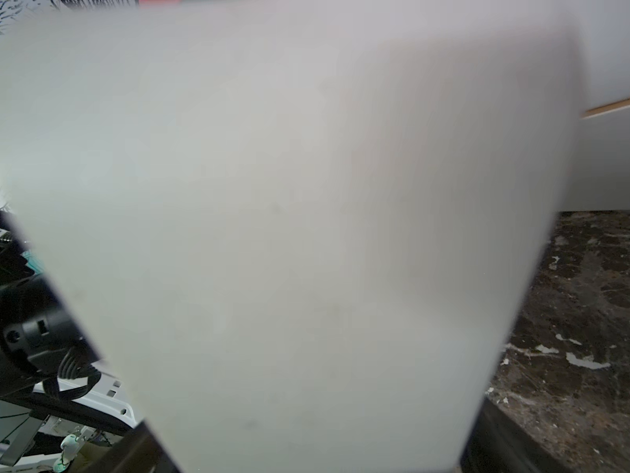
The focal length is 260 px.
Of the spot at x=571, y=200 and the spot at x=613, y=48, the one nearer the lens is the spot at x=613, y=48.
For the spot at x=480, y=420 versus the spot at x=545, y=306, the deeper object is the spot at x=545, y=306.
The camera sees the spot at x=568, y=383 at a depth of 0.171 m.
